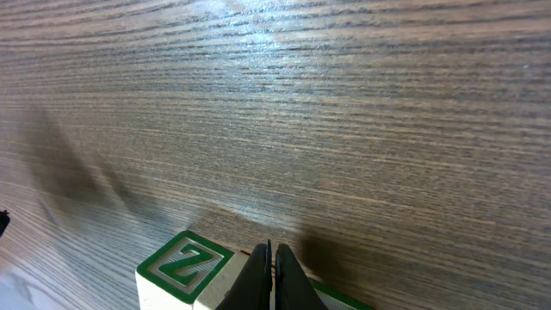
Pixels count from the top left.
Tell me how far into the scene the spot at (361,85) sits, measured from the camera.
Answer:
About 7.7 cm from the camera.
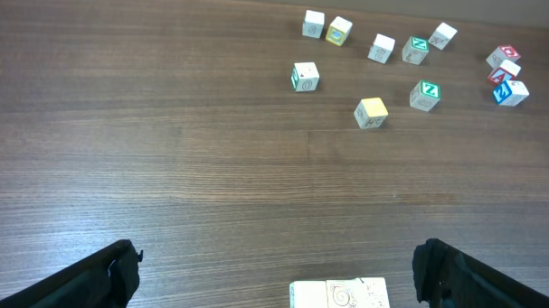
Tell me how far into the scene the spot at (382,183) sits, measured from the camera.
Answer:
About 36.9 cm from the camera.
